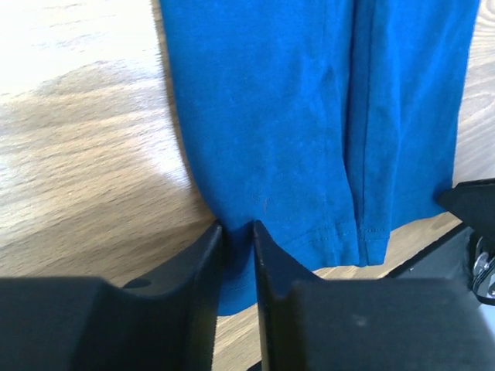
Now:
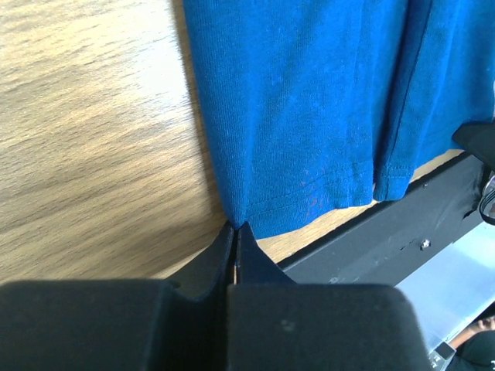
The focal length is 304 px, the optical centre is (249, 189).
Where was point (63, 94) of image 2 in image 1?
[91, 223]
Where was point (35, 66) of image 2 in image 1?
[74, 207]
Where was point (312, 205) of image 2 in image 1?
hidden
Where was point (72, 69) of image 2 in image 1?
[99, 206]
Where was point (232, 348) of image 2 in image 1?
on the gripper
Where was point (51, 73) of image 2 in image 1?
[84, 210]
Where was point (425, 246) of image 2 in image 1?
hidden
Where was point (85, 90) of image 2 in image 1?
[107, 219]
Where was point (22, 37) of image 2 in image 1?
[69, 189]
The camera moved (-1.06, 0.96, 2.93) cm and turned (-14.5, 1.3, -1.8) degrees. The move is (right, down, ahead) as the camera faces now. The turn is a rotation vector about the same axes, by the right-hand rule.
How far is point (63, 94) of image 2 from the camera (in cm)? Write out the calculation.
Same point in image 1: (91, 223)
Lens distortion: small
Corrected for the turn = (91, 223) rotated by (14.5, -1.3, 1.8) degrees = (81, 140)
Disparity in y = 140 − 94 = 46 px
Pixels from centre = 140 − 189 = -49 px
Depth = (focal length × move down − pixels from centre × move ahead) ÷ disparity = (304 × 0.96 − (-49) × 2.93) ÷ 46 = (291.84 − (-143.57)) ÷ 46 = 435.41 ÷ 46 = 9.5 cm
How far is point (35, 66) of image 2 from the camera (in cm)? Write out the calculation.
Same point in image 1: (74, 207)
Lens distortion: small
Corrected for the turn = (74, 207) rotated by (14.5, -1.3, 1.8) degrees = (62, 123)
Disparity in y = 123 − 66 = 57 px
Pixels from centre = 123 − 189 = -66 px
Depth = (focal length × move down − pixels from centre × move ahead) ÷ disparity = (304 × 0.96 − (-66) × 2.93) ÷ 57 = (291.84 − (-193.38)) ÷ 57 = 485.22 ÷ 57 = 8.5 cm
